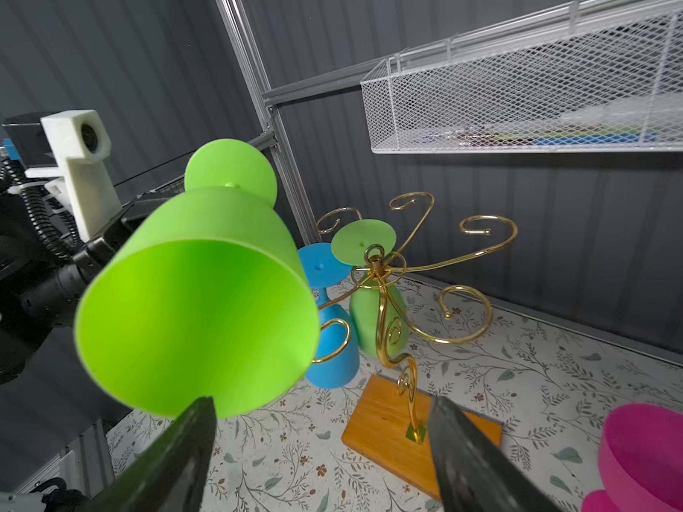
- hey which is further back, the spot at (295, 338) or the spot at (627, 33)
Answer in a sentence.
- That's the spot at (627, 33).
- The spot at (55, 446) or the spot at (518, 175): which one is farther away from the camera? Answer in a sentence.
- My answer is the spot at (55, 446).
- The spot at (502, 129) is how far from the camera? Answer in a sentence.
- It's roughly 15.6 inches from the lens.
